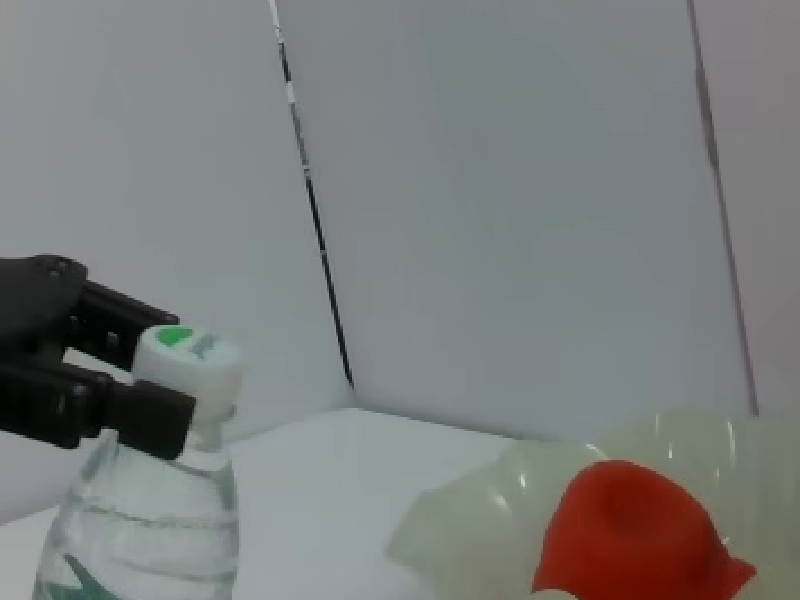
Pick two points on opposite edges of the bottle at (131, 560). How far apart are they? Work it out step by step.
Actual size: about 5.7 cm
Opposite edges: (45, 544), (233, 581)
Size in the image = sqrt((233 - 45)^2 + (581 - 544)^2) = 192 px
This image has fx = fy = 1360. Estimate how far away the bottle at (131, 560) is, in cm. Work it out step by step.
Depth = focal length * actual size / size in the image = 1360 * 5.7 / 192 = 40.4 cm
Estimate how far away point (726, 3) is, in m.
0.62
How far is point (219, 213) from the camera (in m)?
0.93
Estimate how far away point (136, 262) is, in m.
0.91
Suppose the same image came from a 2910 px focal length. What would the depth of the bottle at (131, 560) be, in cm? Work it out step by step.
Depth = focal length * actual size / size in the image = 2910 * 5.7 / 192 = 86.4 cm
